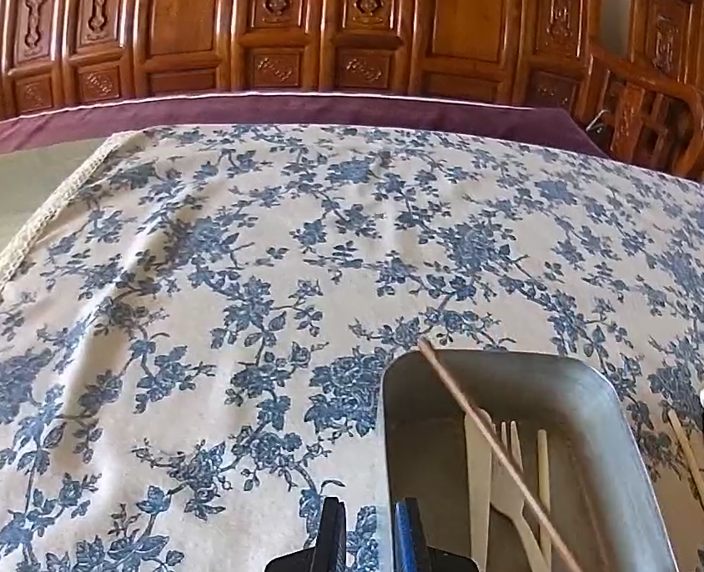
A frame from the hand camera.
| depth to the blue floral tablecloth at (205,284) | 372 mm. |
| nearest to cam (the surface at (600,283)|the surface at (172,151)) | The surface at (600,283). |
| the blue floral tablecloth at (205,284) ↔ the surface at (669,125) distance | 917 mm. |
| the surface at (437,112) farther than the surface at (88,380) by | 828 mm. |
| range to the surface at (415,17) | 1159 mm. |
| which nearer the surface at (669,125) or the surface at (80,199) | The surface at (80,199). |
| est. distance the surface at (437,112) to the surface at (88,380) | 1009 mm. |
